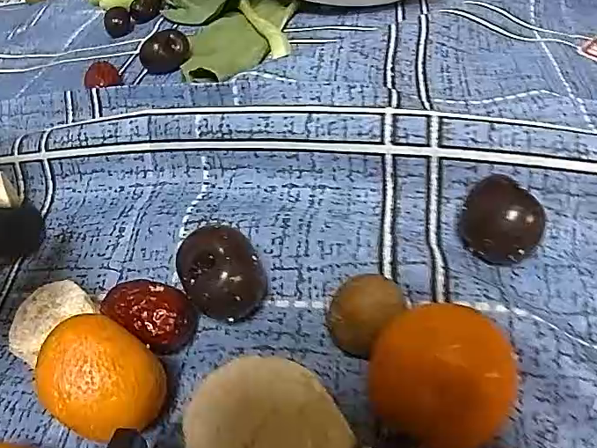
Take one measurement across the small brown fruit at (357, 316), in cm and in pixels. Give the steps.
Physical size ~ 2.3 cm
Endpoints: (335, 345), (387, 278)
Size in the image = sqrt((387 - 335)**2 + (345 - 278)**2) = 85 px
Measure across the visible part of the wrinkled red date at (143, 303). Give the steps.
Physical size ~ 2.7 cm
Endpoints: (117, 283), (190, 339)
Size in the image = sqrt((190 - 117)**2 + (339 - 283)**2) = 92 px
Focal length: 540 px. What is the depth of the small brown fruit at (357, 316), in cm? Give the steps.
Depth = focal length * physical size / size in the image = 540 * 2.3 / 85 = 14.6 cm
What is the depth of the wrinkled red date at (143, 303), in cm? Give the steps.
Depth = focal length * physical size / size in the image = 540 * 2.7 / 92 = 15.8 cm
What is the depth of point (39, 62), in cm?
32.1
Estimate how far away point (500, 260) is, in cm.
15.5
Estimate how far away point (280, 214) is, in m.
0.184
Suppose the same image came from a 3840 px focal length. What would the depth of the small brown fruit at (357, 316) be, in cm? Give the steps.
Depth = focal length * physical size / size in the image = 3840 * 2.3 / 85 = 103.9 cm
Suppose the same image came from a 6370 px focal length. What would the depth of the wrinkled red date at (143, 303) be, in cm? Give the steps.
Depth = focal length * physical size / size in the image = 6370 * 2.7 / 92 = 186.9 cm
